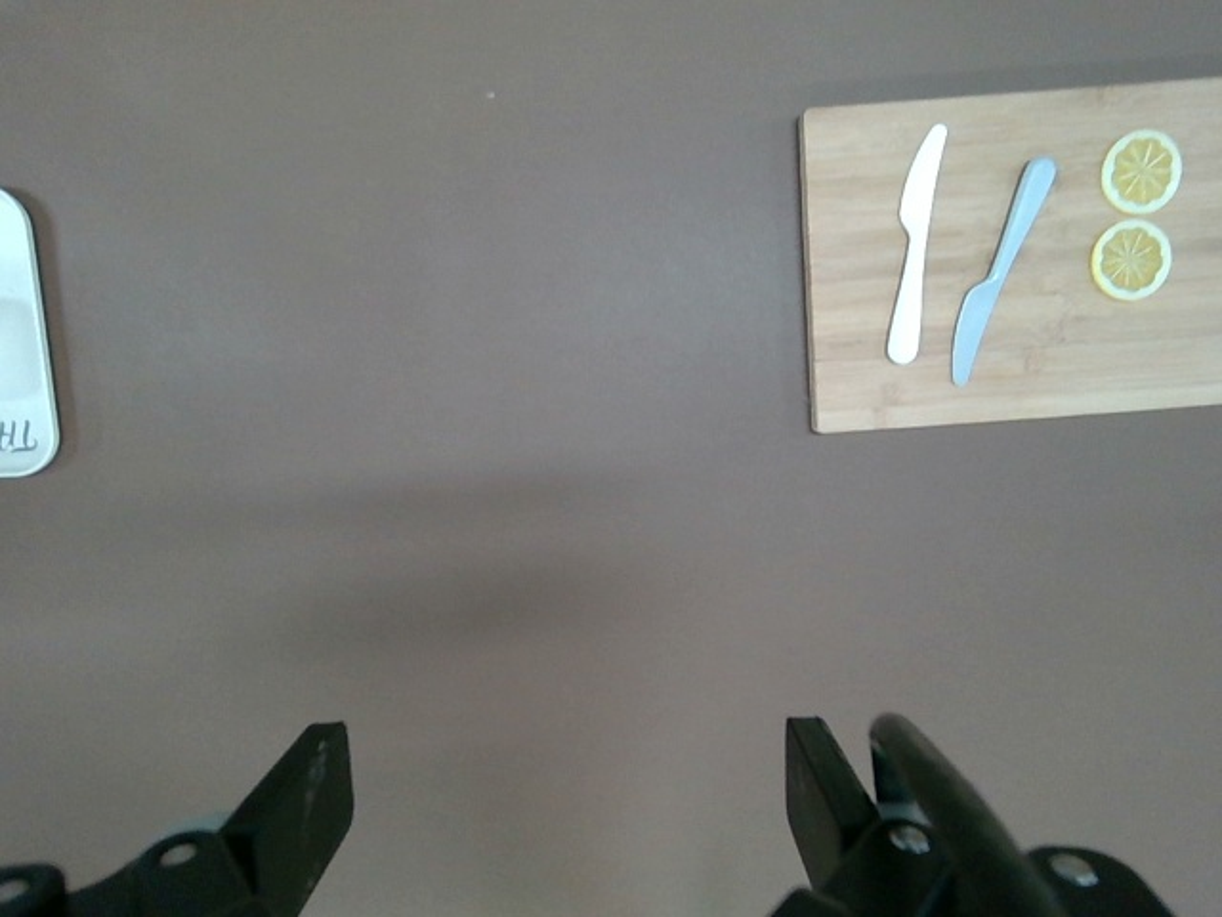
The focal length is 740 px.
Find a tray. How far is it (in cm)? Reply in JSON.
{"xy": [18, 335], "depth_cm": 56.5}
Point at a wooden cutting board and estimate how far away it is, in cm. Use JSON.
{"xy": [1012, 375], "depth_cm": 56.7}
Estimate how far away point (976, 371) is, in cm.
56.7
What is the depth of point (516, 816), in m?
0.62
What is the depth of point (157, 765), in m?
0.61
